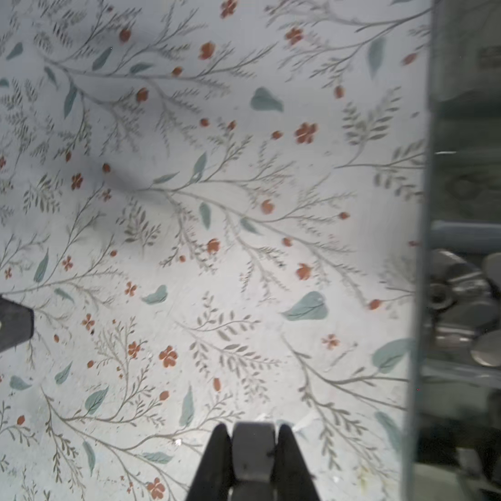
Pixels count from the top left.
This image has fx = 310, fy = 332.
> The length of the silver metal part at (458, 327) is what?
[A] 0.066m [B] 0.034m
[B]
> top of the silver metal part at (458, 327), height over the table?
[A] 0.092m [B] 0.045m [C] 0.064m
[B]
